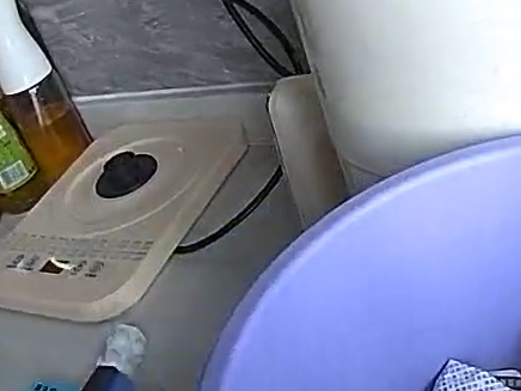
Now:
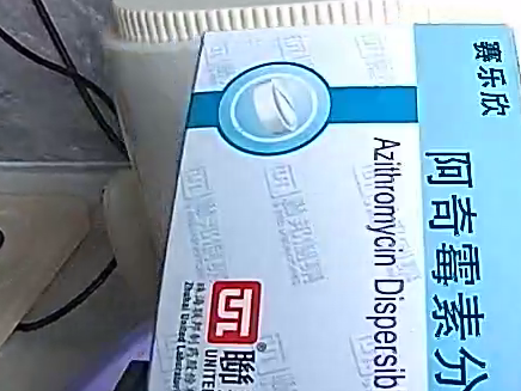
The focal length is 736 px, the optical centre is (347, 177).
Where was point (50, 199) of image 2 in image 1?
[204, 122]
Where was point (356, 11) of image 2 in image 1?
out of view
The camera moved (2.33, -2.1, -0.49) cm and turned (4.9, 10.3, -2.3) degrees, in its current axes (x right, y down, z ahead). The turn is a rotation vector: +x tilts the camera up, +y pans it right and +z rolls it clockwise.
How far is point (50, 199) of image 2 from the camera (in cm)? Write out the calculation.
Same point in image 1: (204, 122)
Lens distortion: too large to triangulate
Depth by eye ≈ 61.0 cm
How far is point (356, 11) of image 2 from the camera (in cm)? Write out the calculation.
Same point in image 1: out of view, so can't triangulate
Depth by eye ≈ 23.4 cm
